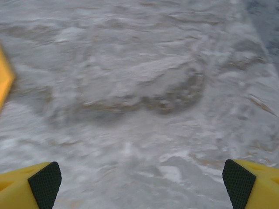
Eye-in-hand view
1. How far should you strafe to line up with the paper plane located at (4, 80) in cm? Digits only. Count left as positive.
21.2
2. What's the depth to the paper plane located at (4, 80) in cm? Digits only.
26.3
